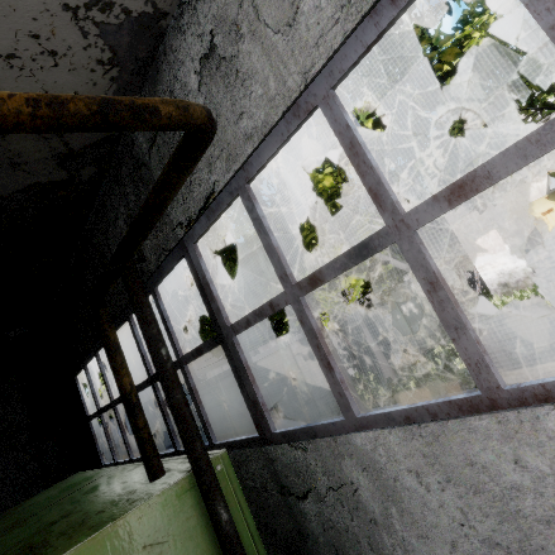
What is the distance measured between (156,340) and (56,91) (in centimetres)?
326

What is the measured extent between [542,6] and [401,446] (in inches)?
113

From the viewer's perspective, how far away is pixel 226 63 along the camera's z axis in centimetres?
344

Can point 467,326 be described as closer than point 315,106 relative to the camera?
Yes

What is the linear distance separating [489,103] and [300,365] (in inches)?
481

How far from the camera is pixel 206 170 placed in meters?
4.10

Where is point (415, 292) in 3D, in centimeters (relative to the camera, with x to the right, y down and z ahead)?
(739, 65, 2199)

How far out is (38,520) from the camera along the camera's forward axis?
14.0 feet

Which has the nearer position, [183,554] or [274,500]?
[183,554]

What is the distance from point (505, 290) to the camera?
2430 cm

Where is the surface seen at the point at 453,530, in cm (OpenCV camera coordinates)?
(120, 169, 301)

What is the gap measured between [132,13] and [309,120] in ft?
7.18

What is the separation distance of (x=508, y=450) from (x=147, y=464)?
2.50m

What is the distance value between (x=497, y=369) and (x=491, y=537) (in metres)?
1.11

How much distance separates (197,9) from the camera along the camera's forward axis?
354 centimetres

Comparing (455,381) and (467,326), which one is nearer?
(467,326)

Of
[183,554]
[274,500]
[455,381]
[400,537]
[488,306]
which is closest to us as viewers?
[183,554]

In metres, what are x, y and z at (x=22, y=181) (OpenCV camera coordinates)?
(-3.49, -1.34, 5.39)

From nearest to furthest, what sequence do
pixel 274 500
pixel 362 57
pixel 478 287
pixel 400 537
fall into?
pixel 362 57
pixel 400 537
pixel 274 500
pixel 478 287

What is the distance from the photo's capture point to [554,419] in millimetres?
2287

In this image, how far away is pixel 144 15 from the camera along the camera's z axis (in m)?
3.71

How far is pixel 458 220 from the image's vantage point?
82.3 feet

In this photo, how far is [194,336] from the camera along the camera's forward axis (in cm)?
2322
